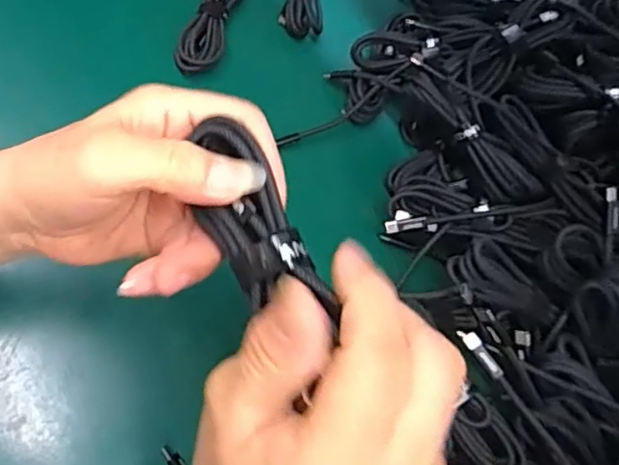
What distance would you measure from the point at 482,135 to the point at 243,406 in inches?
12.03

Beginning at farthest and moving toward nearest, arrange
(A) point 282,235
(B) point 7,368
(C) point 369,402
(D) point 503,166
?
(D) point 503,166 → (B) point 7,368 → (A) point 282,235 → (C) point 369,402

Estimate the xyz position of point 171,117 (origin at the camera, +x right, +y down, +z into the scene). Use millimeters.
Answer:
(-54, -45, 227)

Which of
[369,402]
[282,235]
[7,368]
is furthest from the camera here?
[7,368]

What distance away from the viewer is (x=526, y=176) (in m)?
0.445

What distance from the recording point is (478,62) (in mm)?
463

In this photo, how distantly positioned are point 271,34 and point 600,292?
0.963 feet

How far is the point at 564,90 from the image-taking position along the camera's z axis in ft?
1.550

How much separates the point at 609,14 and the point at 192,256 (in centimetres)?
40.9

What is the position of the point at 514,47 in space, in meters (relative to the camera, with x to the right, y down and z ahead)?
(0.138, -0.133, 0.461)

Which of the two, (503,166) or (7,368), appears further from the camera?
(503,166)

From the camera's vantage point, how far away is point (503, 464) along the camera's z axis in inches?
16.05

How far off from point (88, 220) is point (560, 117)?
35.9 centimetres

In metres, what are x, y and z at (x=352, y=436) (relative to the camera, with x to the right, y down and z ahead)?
(0.009, 0.053, 0.178)

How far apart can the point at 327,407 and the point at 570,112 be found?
0.363 m

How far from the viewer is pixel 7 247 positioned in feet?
0.826

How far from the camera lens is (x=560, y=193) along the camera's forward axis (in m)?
0.440

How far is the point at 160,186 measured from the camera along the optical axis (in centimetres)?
20.9

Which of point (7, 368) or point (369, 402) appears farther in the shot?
point (7, 368)

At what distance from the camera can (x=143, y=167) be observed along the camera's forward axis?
20.6cm

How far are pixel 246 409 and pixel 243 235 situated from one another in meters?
0.059

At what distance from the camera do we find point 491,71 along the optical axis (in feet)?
1.539
